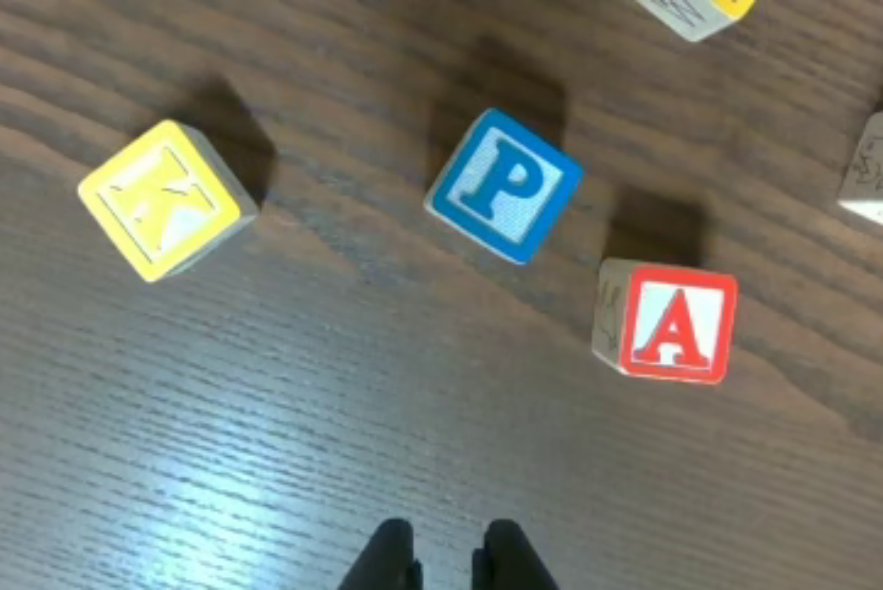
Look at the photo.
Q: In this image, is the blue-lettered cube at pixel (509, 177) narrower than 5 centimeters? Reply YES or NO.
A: YES.
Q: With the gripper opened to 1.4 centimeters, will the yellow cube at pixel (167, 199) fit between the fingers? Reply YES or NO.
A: NO.
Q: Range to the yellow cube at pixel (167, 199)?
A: I'd say 19.7 centimeters.
